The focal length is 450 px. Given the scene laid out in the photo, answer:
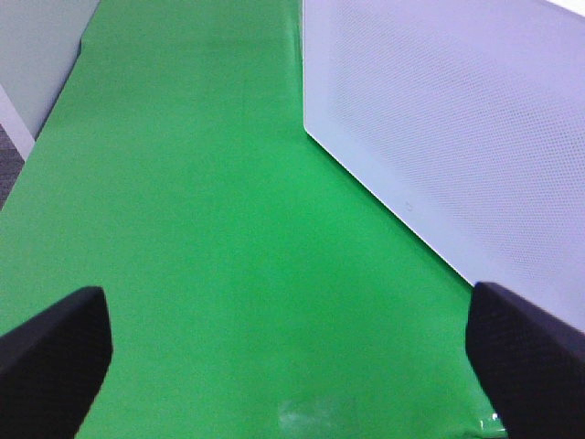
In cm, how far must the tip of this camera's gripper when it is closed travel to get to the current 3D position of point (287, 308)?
28.9

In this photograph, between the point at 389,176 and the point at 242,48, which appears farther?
the point at 242,48

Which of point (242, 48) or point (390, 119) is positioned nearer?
point (390, 119)

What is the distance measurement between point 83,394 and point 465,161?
0.30m

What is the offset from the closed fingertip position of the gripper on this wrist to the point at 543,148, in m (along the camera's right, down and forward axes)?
(0.152, -0.062, 0.153)

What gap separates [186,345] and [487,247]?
25.9cm

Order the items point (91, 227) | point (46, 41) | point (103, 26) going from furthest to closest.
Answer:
point (103, 26), point (46, 41), point (91, 227)

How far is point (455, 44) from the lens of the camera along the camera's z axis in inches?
11.80

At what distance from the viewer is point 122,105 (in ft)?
2.07

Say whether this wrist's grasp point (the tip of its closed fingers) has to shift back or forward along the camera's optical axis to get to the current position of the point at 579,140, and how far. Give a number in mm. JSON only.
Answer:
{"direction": "forward", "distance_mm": 129}

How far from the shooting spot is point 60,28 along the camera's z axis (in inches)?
28.00

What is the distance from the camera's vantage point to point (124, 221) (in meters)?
0.48

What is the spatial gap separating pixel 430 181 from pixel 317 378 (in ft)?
0.61

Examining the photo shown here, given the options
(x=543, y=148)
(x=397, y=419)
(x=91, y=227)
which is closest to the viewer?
(x=543, y=148)

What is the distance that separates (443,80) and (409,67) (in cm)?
3.6

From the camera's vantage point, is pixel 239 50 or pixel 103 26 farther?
pixel 103 26

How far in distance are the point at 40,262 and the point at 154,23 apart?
19.91 inches

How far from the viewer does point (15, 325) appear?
40.6 cm

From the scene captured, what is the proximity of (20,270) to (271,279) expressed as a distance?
0.817ft

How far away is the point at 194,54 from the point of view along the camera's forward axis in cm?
71.7

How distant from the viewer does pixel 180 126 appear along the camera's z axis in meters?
0.59

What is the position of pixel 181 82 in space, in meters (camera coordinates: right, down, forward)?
(-0.160, -0.171, 0.664)

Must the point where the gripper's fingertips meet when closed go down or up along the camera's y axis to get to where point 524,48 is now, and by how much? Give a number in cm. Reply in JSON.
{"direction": "up", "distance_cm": 11.7}

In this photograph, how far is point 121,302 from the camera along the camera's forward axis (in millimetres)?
416

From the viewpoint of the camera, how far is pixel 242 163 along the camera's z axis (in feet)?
1.76

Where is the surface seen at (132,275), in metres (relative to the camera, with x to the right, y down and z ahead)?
(-0.153, 0.073, 0.436)

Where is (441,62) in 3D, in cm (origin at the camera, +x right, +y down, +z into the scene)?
(10.5, -9.6, 31.7)
